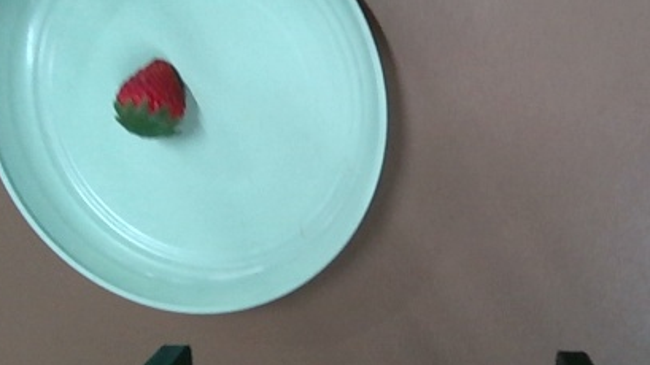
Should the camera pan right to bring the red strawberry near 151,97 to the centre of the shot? no
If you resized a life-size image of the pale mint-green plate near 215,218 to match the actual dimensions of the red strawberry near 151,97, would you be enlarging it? no
